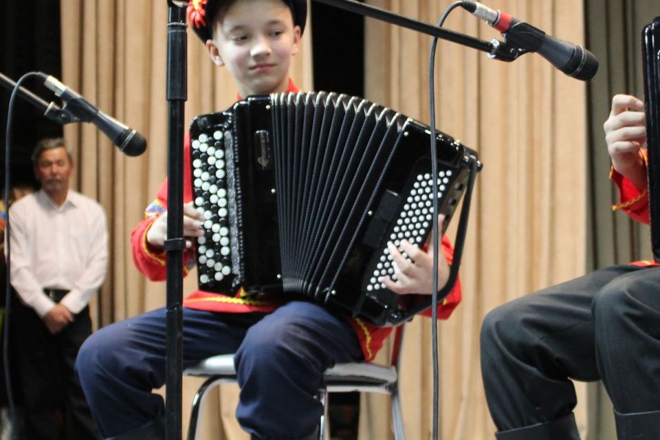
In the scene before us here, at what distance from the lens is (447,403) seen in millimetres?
5724

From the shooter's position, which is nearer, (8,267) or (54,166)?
(8,267)

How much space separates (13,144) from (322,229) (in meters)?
3.70

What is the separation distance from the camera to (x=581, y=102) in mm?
5621

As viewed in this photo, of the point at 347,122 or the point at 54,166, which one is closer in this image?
the point at 347,122

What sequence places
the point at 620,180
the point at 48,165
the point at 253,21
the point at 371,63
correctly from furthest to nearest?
the point at 371,63
the point at 48,165
the point at 253,21
the point at 620,180

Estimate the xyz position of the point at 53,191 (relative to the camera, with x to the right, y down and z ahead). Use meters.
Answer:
(-0.96, -0.10, 4.97)

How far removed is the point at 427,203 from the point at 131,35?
110 inches

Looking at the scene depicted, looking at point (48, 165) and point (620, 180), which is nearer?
point (620, 180)

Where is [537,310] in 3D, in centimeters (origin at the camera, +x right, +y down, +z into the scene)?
(29, 13, 199)

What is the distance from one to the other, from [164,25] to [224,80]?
42 cm

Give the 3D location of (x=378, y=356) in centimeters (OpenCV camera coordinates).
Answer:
(17, 49, 503)

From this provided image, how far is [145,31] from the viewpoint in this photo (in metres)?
4.90

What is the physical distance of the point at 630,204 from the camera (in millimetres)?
2120

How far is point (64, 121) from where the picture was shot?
6.71 ft

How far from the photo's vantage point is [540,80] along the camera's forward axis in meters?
5.64

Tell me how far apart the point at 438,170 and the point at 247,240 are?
0.34 meters

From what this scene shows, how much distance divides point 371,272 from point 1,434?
3.09 m

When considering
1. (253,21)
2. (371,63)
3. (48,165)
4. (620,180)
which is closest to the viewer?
(620,180)

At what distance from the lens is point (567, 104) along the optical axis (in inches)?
222

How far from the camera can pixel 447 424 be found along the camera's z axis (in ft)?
18.7

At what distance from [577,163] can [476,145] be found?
1.36 ft

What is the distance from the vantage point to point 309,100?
233 centimetres
